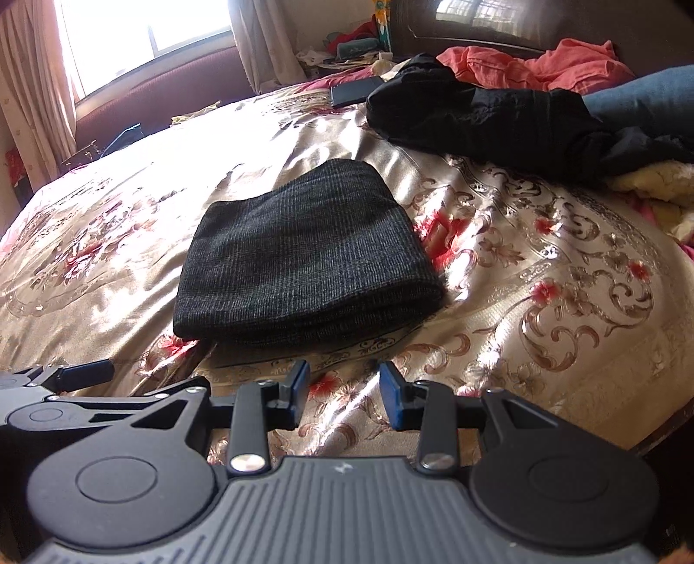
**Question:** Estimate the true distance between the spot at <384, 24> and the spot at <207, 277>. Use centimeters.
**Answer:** 171.8 cm

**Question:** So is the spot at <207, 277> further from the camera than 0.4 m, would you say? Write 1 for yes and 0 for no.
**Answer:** 0

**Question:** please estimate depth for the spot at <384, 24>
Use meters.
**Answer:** 1.238 m

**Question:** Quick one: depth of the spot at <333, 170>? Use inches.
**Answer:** 13.6 in

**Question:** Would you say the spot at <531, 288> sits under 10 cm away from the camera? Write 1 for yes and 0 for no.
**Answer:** 0

